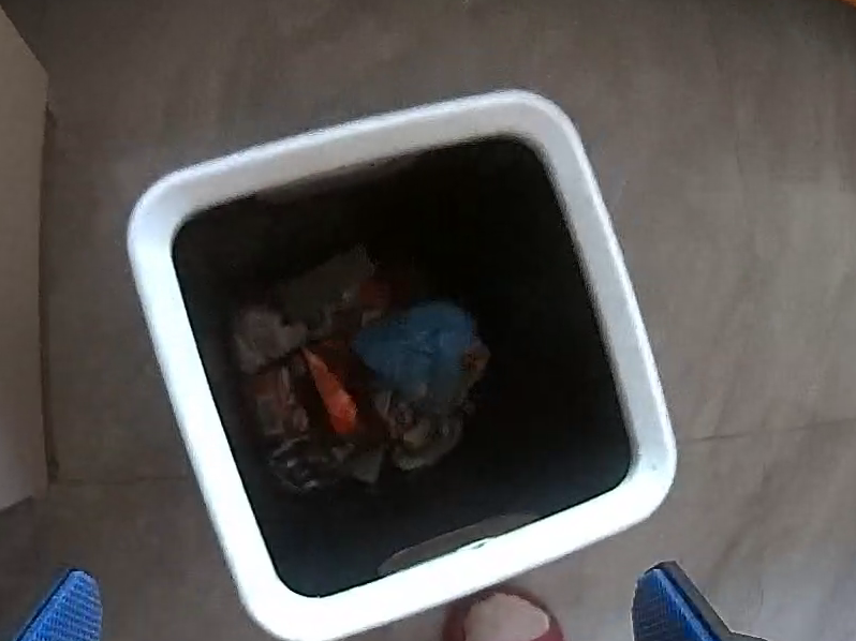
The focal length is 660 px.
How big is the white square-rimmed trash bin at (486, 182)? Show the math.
Actual size ~ 21.2 cm
Edge pixels: (329, 127), (483, 589)
Size in the image = sqrt((483 - 329)**2 + (589 - 127)**2) = 487 px
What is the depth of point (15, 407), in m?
0.403
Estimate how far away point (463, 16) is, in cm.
58.0
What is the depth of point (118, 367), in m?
0.540
